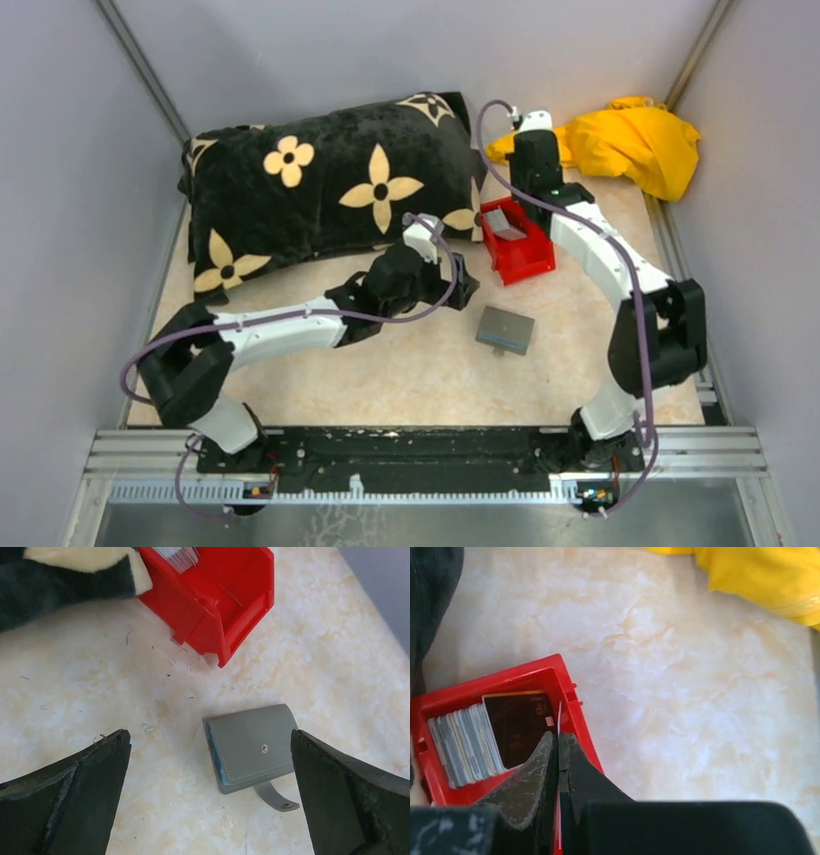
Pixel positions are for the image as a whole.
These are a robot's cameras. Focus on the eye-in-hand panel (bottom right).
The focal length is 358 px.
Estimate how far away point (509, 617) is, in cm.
35.2
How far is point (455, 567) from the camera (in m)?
0.252
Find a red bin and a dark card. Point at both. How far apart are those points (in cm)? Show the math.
Red bin: pixel (484, 690), depth ≈ 26.2 cm
Dark card: pixel (517, 724), depth ≈ 27.1 cm
Difference across the image ≈ 3.4 cm
Depth difference = 27.1 - 26.2 = 0.9 cm
Total distance = sqrt(difference across the image^2 + depth difference^2) = sqrt(3.4^2 + 0.9^2) = 3.5 cm
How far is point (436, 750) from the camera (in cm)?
25.5
